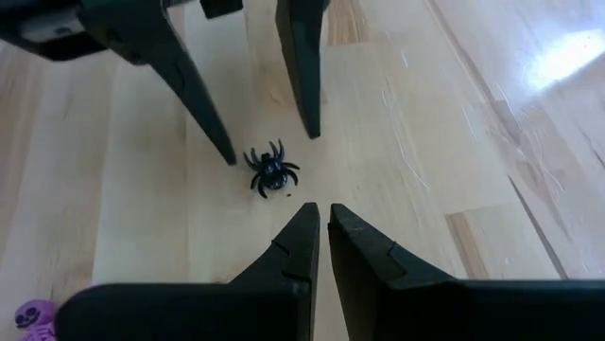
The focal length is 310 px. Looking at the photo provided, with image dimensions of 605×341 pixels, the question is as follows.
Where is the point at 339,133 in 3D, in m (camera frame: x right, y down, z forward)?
(0.023, -0.022, 0.180)

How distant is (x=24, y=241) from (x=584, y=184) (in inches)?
11.60

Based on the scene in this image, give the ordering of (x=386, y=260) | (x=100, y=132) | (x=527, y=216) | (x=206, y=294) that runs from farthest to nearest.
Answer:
1. (x=100, y=132)
2. (x=527, y=216)
3. (x=386, y=260)
4. (x=206, y=294)

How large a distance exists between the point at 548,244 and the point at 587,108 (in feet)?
0.324

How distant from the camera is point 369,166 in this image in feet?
0.561

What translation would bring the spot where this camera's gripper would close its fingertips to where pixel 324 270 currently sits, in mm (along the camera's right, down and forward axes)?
(1, 29, 38)

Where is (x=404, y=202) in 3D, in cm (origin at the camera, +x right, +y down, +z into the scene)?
(5.5, 1.7, 16.2)

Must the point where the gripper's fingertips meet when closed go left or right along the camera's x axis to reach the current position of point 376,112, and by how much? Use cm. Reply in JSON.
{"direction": "right", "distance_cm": 3.6}

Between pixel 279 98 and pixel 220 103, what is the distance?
0.036 m

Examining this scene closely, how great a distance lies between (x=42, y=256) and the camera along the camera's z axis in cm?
14.9

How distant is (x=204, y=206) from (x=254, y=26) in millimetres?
137

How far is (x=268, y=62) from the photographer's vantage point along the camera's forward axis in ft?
0.671

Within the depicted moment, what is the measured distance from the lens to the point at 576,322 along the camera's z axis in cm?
3.7

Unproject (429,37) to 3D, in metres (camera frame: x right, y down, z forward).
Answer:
(0.091, -0.093, 0.215)

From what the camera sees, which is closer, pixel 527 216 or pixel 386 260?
pixel 386 260

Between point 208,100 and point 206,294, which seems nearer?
point 206,294

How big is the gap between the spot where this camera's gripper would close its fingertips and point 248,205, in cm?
6.4

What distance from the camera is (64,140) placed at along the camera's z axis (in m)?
0.178

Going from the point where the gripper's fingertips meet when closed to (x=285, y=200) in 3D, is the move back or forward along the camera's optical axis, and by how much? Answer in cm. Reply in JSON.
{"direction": "forward", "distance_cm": 5.3}

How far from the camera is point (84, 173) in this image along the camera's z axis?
0.553 ft

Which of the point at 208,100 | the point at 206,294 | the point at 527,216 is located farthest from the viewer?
the point at 527,216

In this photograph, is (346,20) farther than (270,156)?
Yes

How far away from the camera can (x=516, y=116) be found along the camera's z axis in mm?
186

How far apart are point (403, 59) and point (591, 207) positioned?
0.134 meters

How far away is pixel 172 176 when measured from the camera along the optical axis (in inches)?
6.62

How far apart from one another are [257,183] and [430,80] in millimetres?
129

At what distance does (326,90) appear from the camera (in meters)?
0.194
